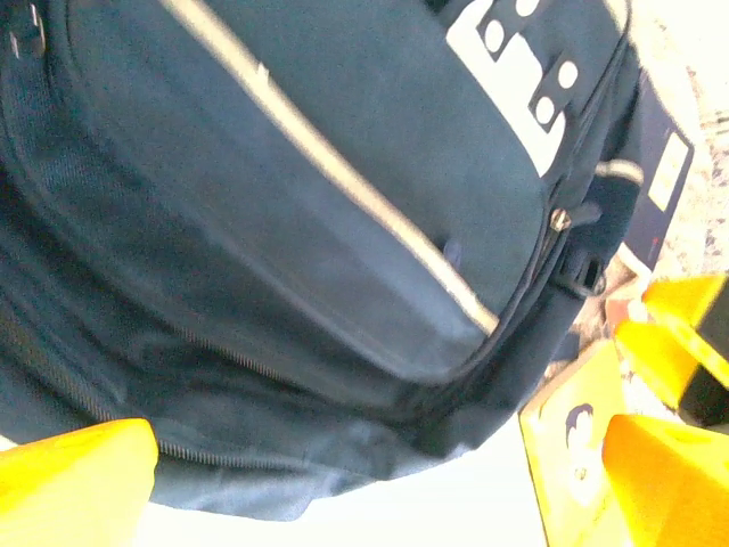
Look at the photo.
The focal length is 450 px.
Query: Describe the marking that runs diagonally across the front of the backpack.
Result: A thin, pale beige stripe
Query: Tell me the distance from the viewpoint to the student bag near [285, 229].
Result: 17.6 centimetres.
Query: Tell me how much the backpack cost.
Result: The photo doesn't show what the backpack cost, so I can't tell.
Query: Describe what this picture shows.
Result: A dark navy backpack with a pale stripe and white lettering fills most of the view, with orange-yellow gripper fingers at the edges and a yellow item with a dark-haired cartoon figure at the lower right.
